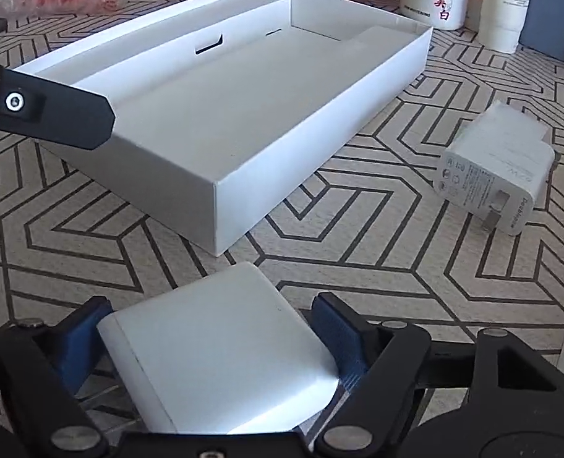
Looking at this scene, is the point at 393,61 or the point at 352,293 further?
the point at 393,61

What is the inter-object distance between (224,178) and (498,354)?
11.3 centimetres

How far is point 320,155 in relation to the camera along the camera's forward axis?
0.234 meters

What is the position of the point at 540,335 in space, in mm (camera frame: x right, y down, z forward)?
(110, 45, 170)

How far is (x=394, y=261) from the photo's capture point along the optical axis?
19.5cm

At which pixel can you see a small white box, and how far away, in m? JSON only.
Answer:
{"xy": [224, 360], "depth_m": 0.113}

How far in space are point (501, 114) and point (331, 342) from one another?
0.207 meters

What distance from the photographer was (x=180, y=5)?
0.318m

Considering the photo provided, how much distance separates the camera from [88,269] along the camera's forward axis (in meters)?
0.176

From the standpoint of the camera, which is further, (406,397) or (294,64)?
(294,64)

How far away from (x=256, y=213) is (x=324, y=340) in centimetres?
9.0

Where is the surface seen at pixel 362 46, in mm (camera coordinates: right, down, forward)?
(58, -124, 297)

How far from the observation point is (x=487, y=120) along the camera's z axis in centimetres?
24.3

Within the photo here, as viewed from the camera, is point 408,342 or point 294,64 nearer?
point 408,342

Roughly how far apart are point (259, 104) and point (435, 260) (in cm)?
14.6

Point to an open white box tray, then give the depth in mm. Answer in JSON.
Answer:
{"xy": [268, 193], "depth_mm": 201}

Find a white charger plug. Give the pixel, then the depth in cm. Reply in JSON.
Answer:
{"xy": [496, 174], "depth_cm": 20.3}

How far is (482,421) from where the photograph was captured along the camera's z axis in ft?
0.200

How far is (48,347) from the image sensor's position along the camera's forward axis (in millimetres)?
95

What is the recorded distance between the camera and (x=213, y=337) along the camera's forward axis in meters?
0.117
